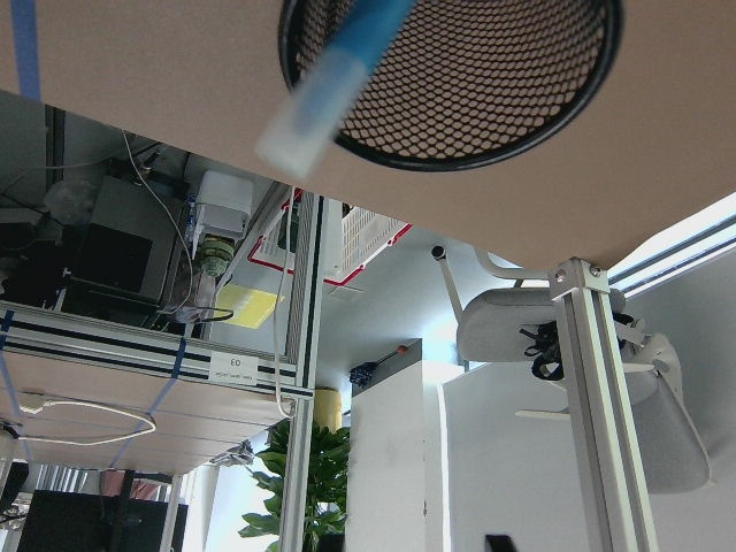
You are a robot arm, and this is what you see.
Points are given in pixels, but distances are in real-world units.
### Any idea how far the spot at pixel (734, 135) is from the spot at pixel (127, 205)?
138.1 centimetres

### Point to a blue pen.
(340, 60)

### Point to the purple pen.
Purple pen not found

